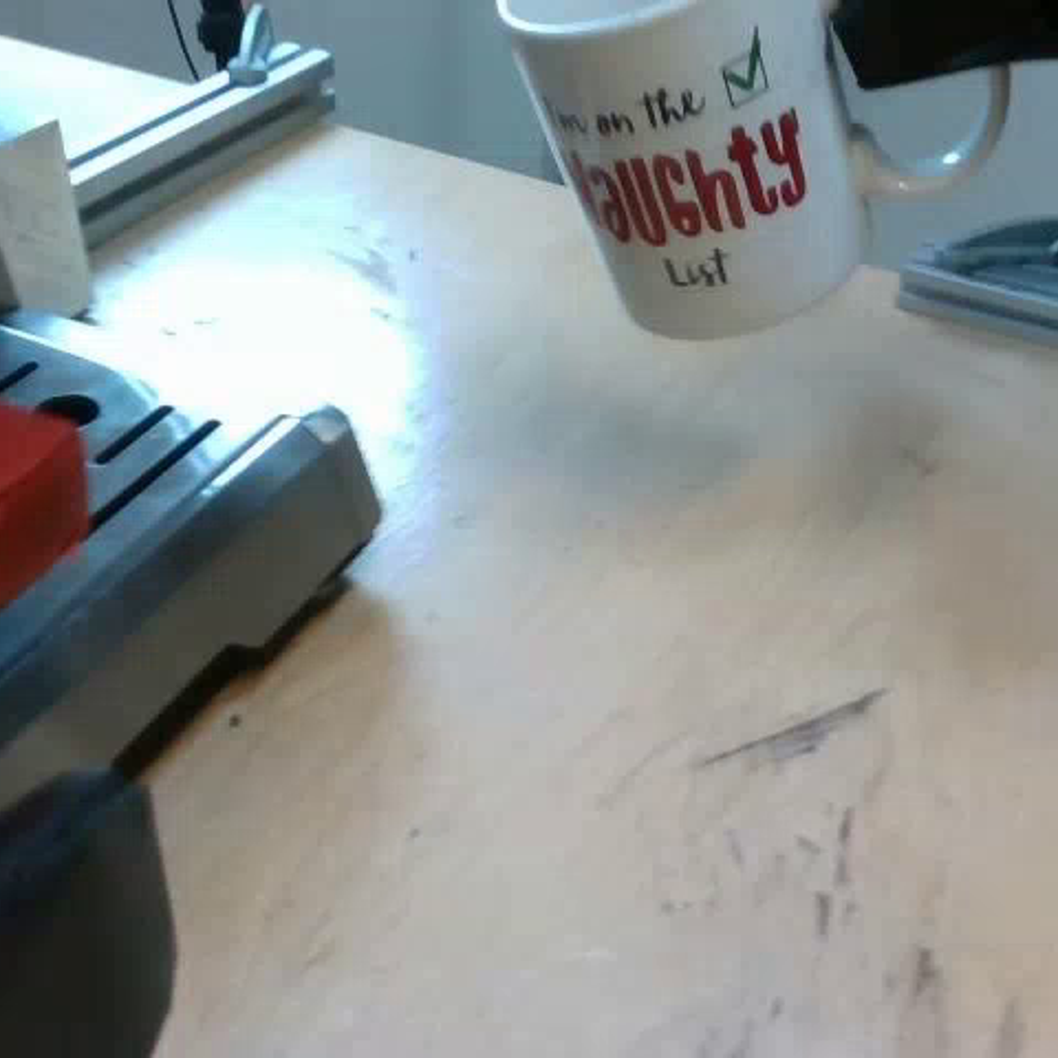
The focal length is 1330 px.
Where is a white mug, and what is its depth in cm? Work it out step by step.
Pixel: (713, 155)
Opposite edges: (560, 169), (975, 169)
Span in the image = 975 - 560 = 415 px
Physical span ≈ 11.6 cm
Distance = focal length * physical span / span in the image = 1330 * 11.6 / 415 = 37.2 cm
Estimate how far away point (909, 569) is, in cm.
45.3
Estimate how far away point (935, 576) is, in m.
0.451
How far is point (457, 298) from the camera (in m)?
0.573
